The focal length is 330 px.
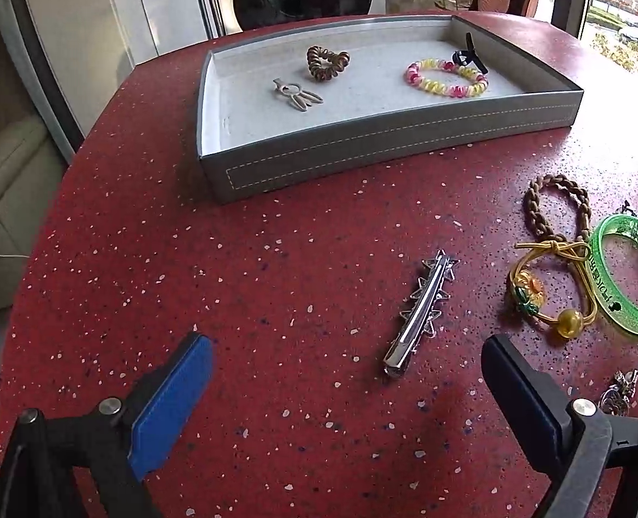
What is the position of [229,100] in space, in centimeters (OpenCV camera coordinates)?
(-8.4, -14.2, 27.2)

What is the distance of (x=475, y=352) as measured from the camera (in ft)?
0.412

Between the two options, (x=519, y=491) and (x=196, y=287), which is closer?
(x=519, y=491)

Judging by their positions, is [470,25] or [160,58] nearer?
[470,25]

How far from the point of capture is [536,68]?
0.221 metres

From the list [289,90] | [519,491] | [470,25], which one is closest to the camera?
[519,491]

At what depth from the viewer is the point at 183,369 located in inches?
3.69

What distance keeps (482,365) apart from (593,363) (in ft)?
0.217

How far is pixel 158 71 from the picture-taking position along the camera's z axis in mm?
377

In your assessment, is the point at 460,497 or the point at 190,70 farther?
the point at 190,70

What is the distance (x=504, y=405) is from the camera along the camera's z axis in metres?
0.086

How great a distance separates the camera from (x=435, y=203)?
175mm

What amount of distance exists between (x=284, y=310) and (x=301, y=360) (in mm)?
25

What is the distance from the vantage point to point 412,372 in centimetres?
12.6

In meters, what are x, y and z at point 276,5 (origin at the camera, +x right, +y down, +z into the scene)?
(-0.168, -0.865, 0.907)

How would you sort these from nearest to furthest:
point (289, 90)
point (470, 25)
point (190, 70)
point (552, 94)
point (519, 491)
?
point (519, 491), point (552, 94), point (289, 90), point (470, 25), point (190, 70)

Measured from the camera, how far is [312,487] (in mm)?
104

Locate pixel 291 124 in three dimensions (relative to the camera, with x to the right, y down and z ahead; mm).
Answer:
(-21, -98, 231)

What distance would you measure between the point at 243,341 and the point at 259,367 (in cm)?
1.4

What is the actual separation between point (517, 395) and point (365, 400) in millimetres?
60

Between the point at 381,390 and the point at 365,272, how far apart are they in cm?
5.7

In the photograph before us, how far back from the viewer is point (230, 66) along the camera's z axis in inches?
11.81

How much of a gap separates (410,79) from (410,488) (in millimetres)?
284
